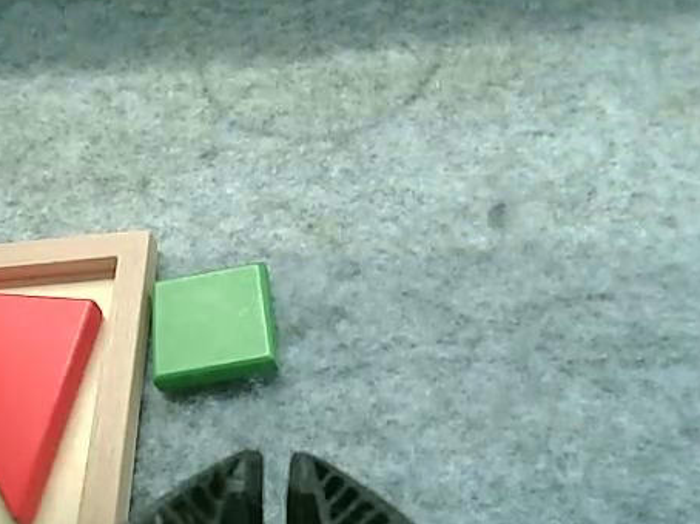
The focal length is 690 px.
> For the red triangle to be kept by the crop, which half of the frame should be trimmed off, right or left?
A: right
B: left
A: right
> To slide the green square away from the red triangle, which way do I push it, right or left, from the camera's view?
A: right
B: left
A: right
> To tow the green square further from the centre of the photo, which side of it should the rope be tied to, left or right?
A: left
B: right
A: left
